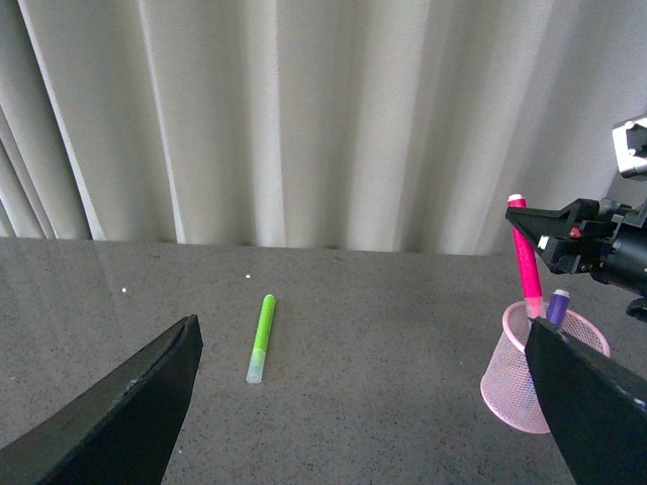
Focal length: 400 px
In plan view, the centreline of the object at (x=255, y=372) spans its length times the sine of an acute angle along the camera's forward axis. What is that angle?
88 degrees
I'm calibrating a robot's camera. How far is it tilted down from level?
31 degrees
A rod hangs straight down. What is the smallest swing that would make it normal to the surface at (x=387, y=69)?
85 degrees
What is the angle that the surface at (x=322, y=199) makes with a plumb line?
3 degrees
